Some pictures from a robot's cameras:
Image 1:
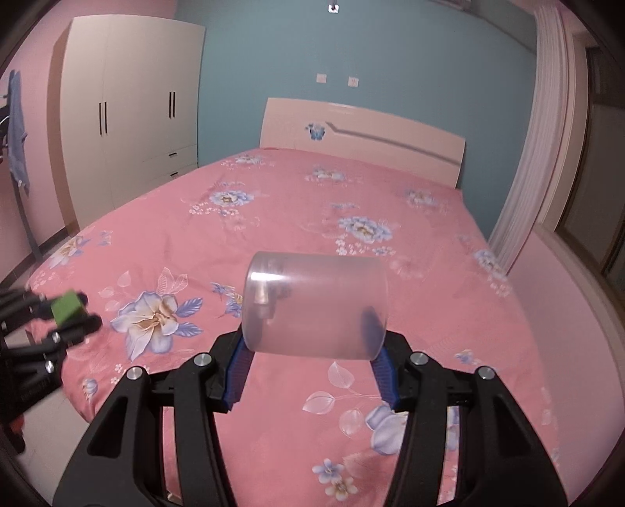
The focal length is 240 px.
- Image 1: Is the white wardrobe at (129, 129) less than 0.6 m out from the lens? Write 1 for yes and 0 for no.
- 0
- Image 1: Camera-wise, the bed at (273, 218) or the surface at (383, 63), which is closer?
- The bed at (273, 218)
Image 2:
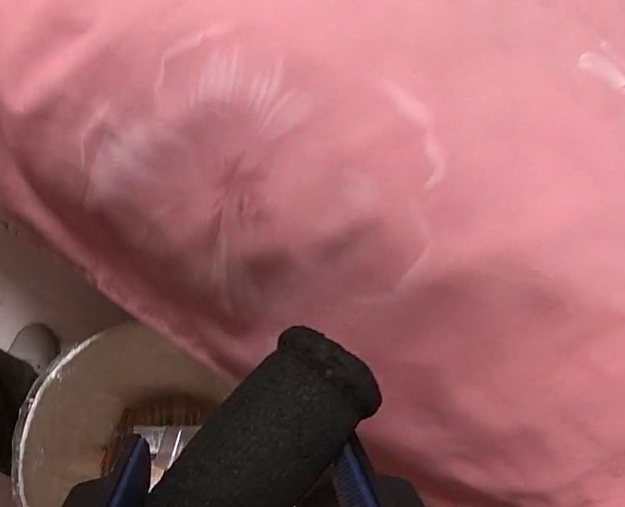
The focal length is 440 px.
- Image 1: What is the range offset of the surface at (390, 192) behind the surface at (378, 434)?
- 1.04 m
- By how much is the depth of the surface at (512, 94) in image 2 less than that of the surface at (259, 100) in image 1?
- 1.68 m
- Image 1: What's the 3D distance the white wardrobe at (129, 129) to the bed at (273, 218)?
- 1.73 m
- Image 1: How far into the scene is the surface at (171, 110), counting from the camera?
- 1.73 m
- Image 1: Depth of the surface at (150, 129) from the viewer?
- 1.60 m
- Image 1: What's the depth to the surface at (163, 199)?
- 0.94 m
